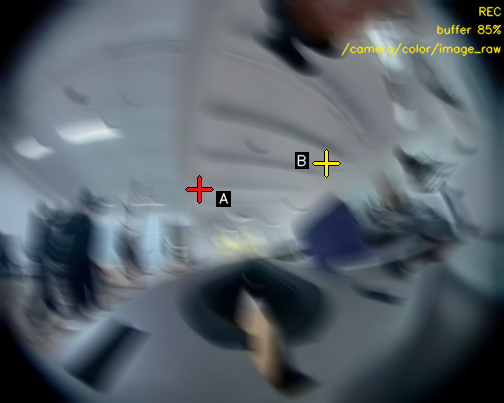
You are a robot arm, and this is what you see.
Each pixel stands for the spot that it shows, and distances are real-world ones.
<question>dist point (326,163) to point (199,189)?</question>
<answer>585 cm.</answer>
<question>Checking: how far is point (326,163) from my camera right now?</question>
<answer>492 cm.</answer>
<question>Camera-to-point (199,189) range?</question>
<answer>478 cm.</answer>
